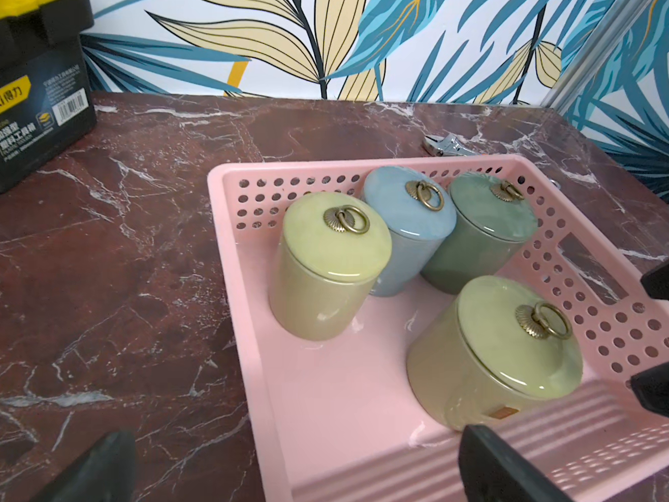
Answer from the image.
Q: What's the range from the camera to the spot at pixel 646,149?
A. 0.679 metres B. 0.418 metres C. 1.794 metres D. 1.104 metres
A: A
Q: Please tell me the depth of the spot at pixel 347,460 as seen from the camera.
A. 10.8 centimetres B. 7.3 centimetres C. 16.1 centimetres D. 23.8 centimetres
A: D
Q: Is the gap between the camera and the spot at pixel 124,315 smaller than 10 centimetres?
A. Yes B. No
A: B
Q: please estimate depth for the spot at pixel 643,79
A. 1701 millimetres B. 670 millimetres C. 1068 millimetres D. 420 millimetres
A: B
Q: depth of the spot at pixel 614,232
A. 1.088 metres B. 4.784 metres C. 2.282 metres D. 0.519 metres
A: D
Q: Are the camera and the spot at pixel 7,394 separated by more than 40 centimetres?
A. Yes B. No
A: B
